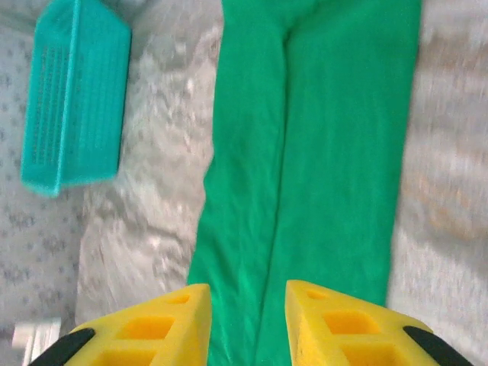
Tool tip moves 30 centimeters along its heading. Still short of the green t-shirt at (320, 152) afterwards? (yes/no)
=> No
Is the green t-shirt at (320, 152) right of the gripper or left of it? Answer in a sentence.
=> I'm going with right.
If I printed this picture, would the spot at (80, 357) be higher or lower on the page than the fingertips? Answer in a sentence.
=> The spot at (80, 357) is lower in the picture.
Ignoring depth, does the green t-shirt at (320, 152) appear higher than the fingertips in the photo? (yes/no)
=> Yes.
